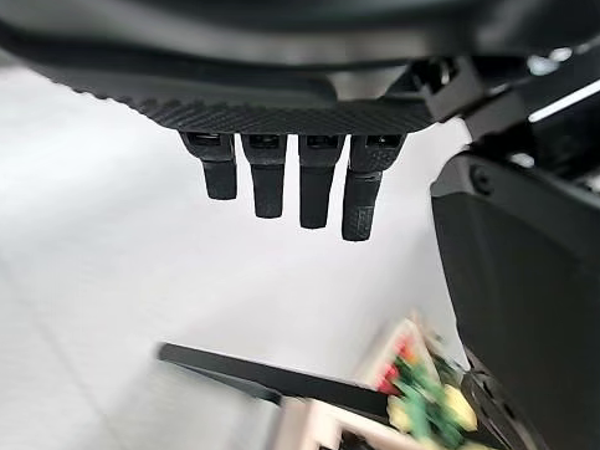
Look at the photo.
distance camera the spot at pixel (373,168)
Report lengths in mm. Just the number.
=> 135
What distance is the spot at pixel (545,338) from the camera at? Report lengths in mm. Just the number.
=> 62
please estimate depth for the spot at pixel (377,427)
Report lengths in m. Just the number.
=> 0.362
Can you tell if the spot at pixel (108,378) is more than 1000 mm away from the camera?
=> No.
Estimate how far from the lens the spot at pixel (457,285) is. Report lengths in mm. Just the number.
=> 79
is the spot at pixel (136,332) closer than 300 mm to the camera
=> No.
